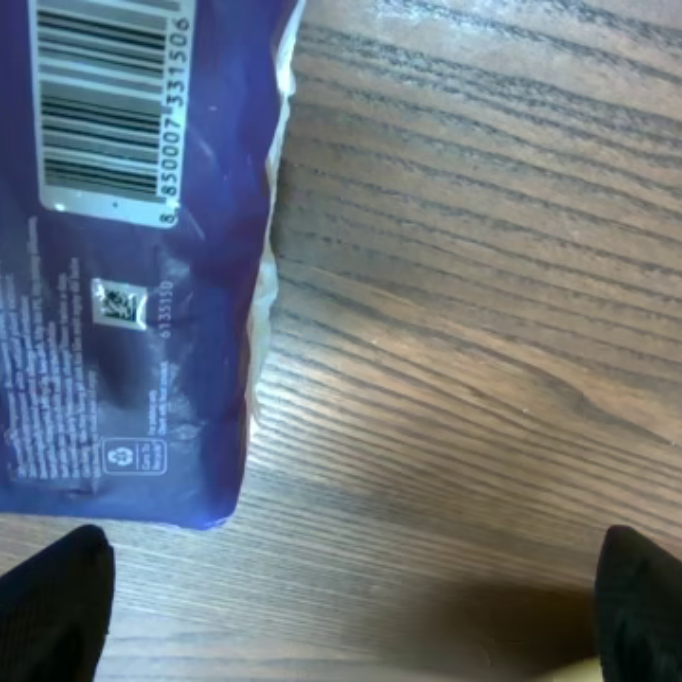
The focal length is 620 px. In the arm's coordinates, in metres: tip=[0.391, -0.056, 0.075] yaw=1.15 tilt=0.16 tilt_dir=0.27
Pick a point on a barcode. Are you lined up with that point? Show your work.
Barcode: at (110, 44)
Spot straight below the gripper: (310, 300)
Offset right in the image ~ -0.027 m
Offset up in the image ~ 0.069 m
Image right, in the arm's axes = (cos(yaw), sin(yaw)) = (cos(1.15), sin(1.15)) = (0.408, 0.913)
Image up, in the arm's axes = (-sin(yaw), cos(yaw)) = (-0.913, 0.408)
Move = offset right * image right + offset up * image up = -0.027 * (0.408, 0.913) + 0.069 * (-0.913, 0.408) = (-0.074, 0.004) m
New position = tip + move = (0.391, -0.056) + (-0.074, 0.004) = (0.317, -0.052) m
Length of the move = sqrt((-0.074)**2 + 0.004**2) = 0.074 m
Lined up (within 0.02 m)? 0.074 >= 0.02, so no
